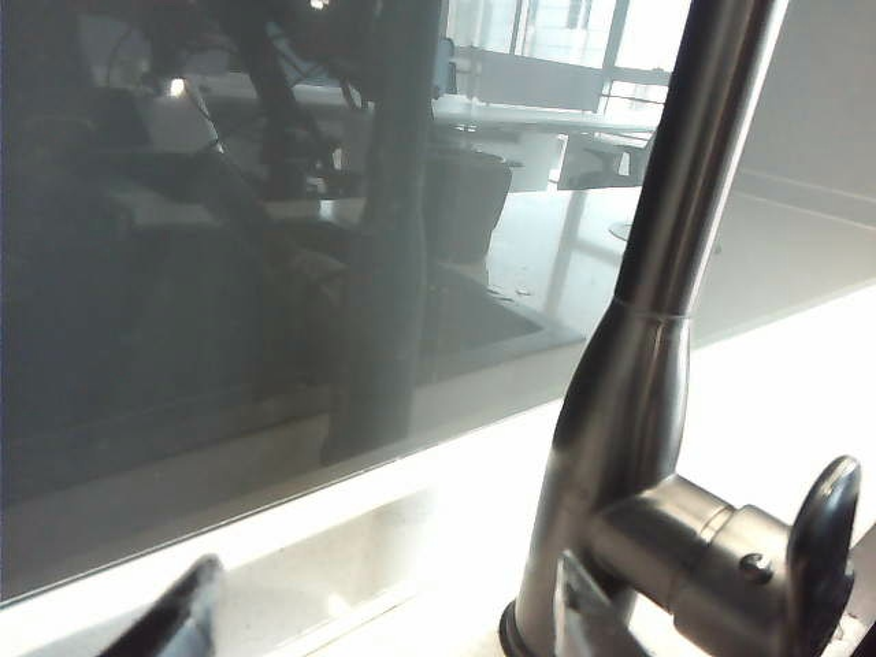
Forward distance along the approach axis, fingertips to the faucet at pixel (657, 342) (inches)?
~3.6 in.
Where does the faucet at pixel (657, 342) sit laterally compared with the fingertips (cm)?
Right by 6.9 cm.
